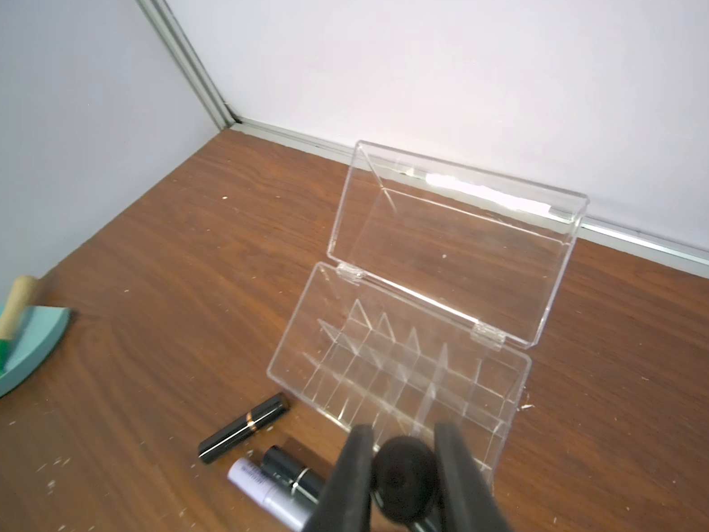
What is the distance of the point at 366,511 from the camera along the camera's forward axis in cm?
6.8

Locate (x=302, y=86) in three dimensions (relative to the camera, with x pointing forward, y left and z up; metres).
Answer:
(0.472, 0.075, 0.256)

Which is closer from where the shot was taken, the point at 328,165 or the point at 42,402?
the point at 42,402

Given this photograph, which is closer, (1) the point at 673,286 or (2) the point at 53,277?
(1) the point at 673,286

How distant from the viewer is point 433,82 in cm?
33.6

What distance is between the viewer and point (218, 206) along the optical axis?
1.727 ft

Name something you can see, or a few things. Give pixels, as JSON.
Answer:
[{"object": "wooden-handled green brush", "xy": [5, 334]}]

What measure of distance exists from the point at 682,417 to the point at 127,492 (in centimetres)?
49.6

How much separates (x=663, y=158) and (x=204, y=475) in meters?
0.504

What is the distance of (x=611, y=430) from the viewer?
0.227m

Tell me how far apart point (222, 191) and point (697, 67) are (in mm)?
592

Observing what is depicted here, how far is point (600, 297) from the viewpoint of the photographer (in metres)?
0.286

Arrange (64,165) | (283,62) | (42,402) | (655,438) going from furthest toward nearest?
(64,165)
(283,62)
(42,402)
(655,438)

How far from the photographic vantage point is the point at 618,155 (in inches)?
10.51

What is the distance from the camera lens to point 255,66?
508 mm

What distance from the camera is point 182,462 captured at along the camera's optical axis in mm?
310

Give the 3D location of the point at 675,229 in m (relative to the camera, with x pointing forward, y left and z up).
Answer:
(0.282, -0.342, 0.037)

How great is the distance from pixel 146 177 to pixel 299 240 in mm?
362
